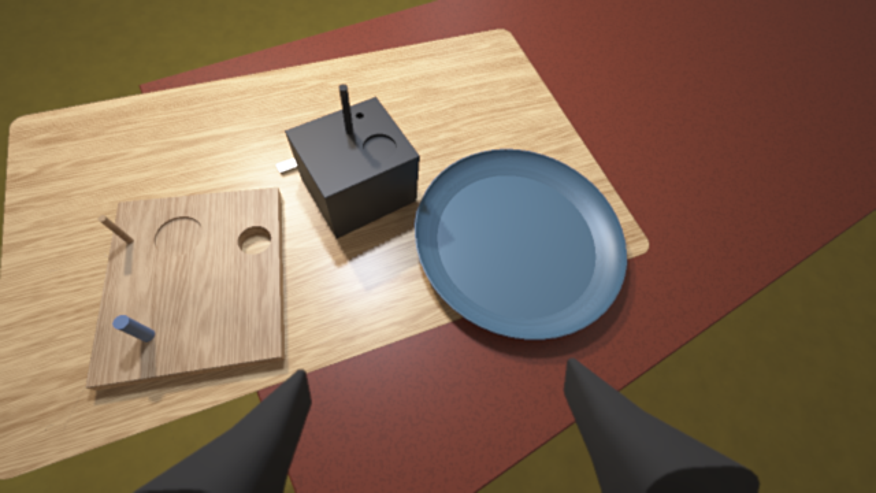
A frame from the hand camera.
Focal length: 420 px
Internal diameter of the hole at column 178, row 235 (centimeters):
4.3
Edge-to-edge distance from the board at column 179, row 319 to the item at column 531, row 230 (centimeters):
13.0
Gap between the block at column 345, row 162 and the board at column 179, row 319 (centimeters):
2.6
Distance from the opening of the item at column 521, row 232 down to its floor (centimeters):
1.8
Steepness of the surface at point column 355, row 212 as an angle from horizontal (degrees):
90
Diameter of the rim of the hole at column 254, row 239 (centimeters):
3.1
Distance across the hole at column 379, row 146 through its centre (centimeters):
3.1
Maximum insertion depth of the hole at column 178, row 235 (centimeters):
0.3
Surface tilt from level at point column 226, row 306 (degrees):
0
